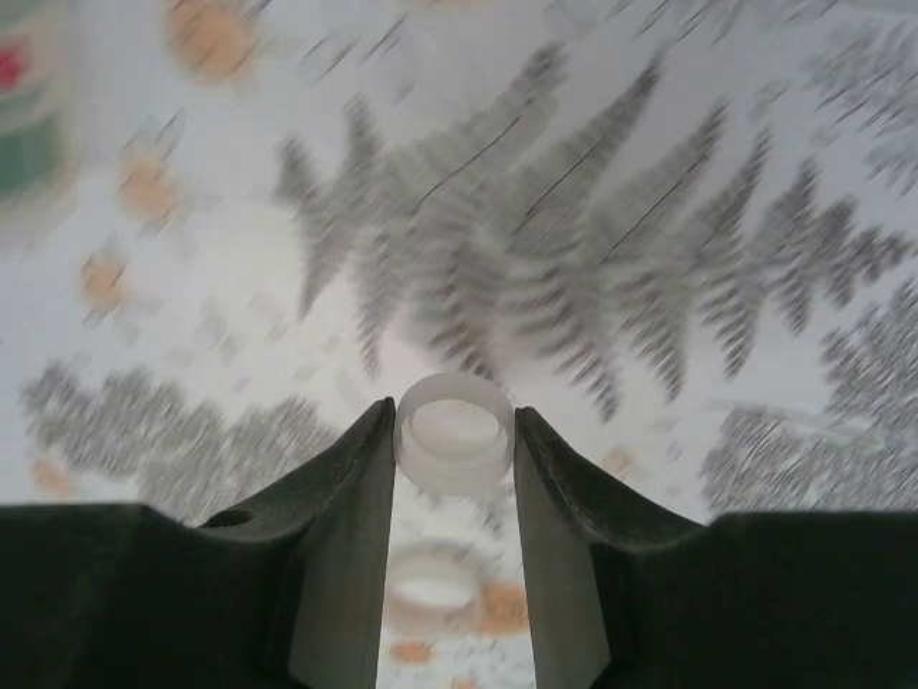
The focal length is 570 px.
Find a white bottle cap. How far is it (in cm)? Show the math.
Pixel: (453, 419)
Edges: (454, 373), (454, 494)
Size in the image = 494 - 373 = 121 px
Physical size: about 3.2 cm
Depth = focal length * physical size / size in the image = 570 * 3.2 / 121 = 15.1 cm
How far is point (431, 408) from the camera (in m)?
0.147
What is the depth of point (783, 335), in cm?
15.3
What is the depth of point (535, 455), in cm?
10.4
